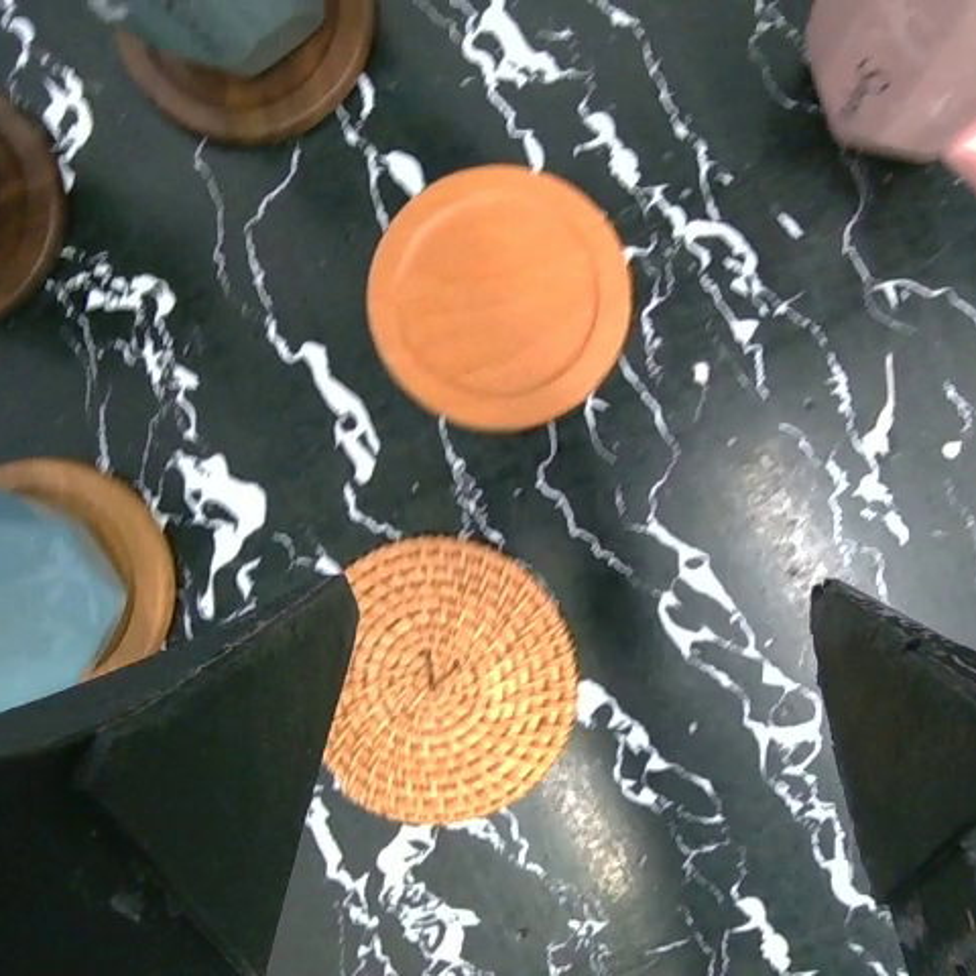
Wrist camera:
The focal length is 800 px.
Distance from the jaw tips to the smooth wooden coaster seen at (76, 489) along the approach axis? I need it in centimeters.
The smooth wooden coaster seen at (76, 489) is 9.5 centimeters ahead.

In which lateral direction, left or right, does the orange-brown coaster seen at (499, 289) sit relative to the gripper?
Left, as far as I can tell.

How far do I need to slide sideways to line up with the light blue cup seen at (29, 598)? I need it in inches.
6.3 inches left or so.

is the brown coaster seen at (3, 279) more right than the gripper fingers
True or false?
False

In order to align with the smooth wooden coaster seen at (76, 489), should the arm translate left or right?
Easy: left.

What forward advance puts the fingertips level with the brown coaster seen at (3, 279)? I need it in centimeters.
Looks like 15.2 centimeters.

